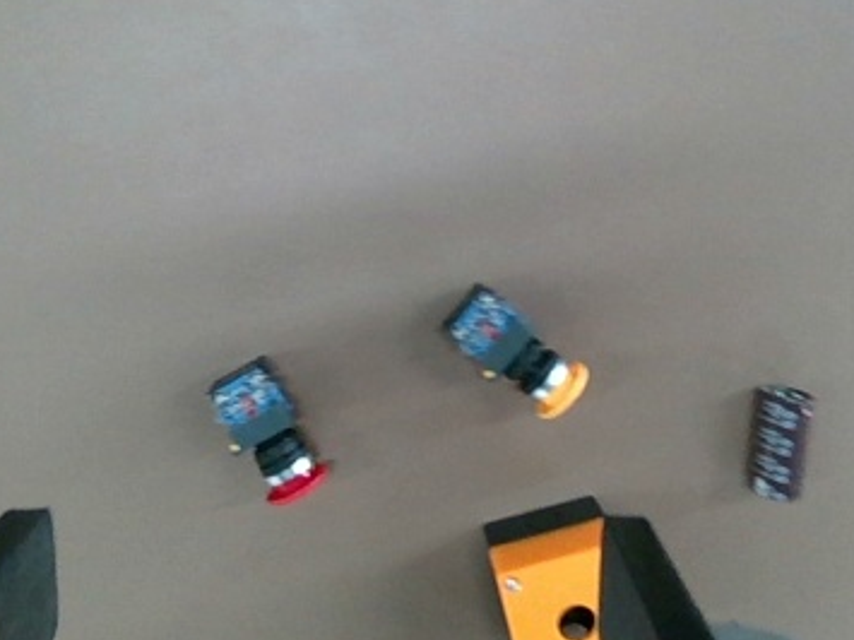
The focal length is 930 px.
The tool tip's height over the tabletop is 377 millimetres.
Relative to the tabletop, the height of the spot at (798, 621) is 0 millimetres.
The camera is 534 millimetres above the tabletop.
